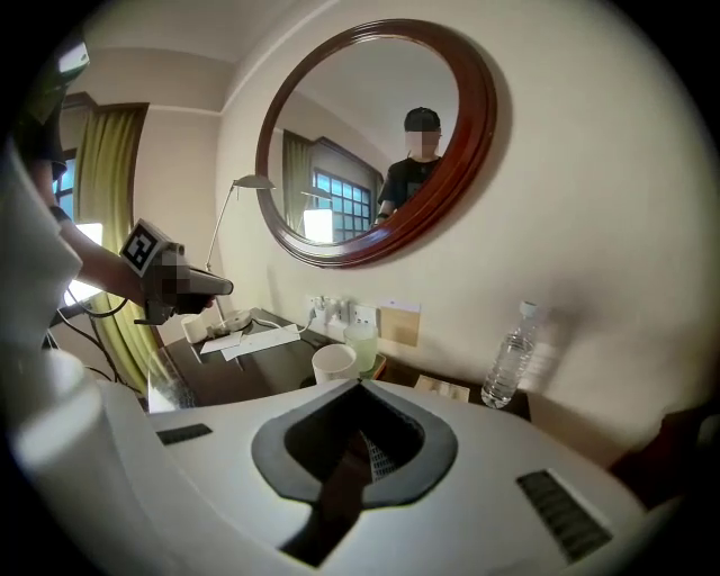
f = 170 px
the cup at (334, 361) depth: 310 mm
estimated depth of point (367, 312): 450 mm
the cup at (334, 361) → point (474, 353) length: 303 mm
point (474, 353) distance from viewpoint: 327 mm
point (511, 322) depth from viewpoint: 271 mm
